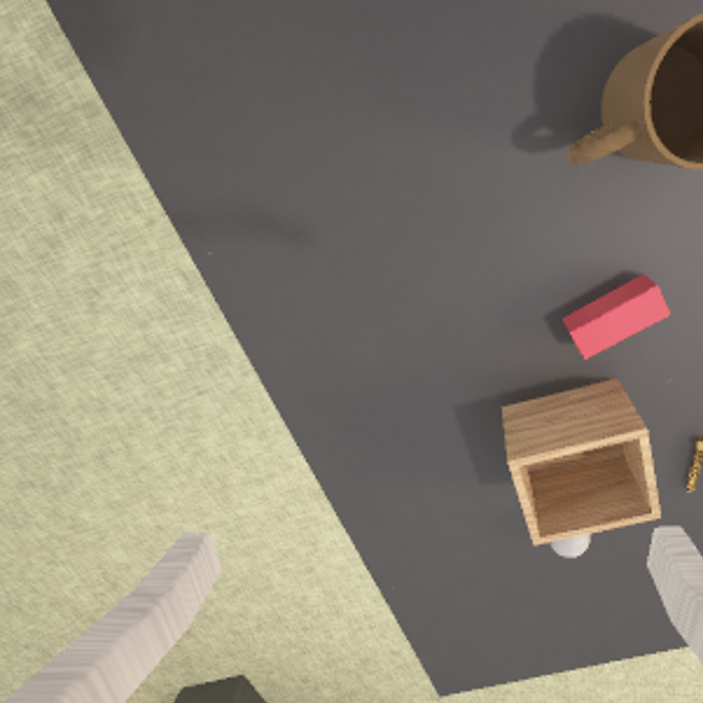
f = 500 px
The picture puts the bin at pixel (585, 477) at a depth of 40.5 cm.
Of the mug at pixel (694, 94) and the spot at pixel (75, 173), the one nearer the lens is the mug at pixel (694, 94).
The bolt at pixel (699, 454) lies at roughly 38.2 cm from the camera.
